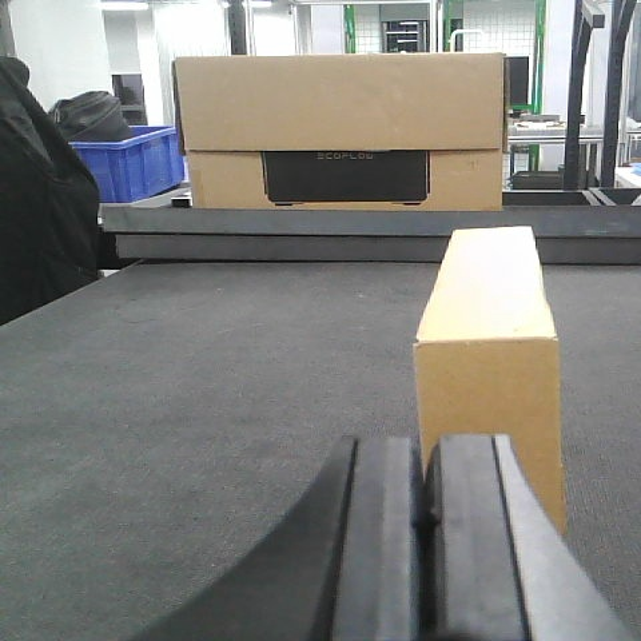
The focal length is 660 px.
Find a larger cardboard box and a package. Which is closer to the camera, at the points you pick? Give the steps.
Larger cardboard box: pixel (341, 132), depth ≈ 93.2 cm
Package: pixel (489, 342), depth ≈ 19.1 cm
Comparison: 19.1 < 93.2
Closer to the camera: package
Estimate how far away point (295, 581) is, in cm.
7.4
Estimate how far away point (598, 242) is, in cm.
92.2
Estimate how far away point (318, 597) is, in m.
0.071
